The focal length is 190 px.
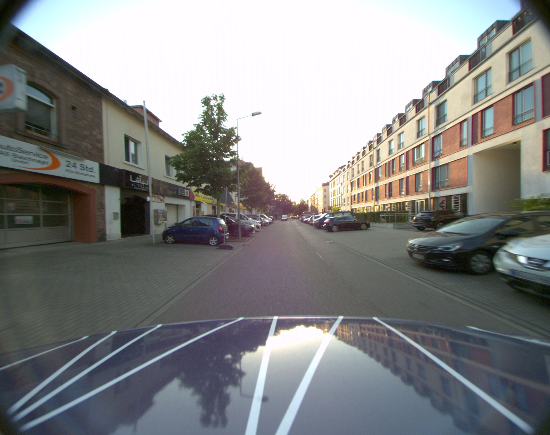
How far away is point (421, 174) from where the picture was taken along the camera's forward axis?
24481 millimetres

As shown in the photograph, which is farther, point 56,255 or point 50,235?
point 50,235

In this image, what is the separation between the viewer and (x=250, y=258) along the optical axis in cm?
787

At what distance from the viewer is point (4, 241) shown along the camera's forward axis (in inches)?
281

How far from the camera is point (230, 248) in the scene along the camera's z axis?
928 centimetres

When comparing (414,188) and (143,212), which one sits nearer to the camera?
(143,212)

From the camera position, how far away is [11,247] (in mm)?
7374

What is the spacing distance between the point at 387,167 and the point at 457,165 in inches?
534

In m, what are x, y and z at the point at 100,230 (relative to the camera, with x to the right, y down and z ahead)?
(-8.90, 0.53, 9.78)

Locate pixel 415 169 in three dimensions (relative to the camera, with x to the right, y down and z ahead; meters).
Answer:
(18.32, -6.60, 25.33)

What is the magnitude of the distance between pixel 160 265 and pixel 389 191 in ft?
114

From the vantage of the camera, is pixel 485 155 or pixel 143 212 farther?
pixel 485 155

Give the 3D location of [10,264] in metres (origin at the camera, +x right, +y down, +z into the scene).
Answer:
(-8.19, 1.39, 5.96)

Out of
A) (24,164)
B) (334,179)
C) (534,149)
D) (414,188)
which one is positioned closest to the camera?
(24,164)

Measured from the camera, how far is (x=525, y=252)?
3386 millimetres

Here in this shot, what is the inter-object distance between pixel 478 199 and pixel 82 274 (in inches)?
1063

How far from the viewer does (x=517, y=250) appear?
11.6 ft

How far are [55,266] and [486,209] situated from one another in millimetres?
28733

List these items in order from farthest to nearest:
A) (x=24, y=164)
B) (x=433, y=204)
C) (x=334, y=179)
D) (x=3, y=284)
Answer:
(x=334, y=179), (x=433, y=204), (x=24, y=164), (x=3, y=284)

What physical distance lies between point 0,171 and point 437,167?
3176 cm

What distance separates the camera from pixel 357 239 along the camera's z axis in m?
12.9

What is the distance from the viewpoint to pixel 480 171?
17.6 m

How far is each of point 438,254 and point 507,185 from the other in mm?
22044
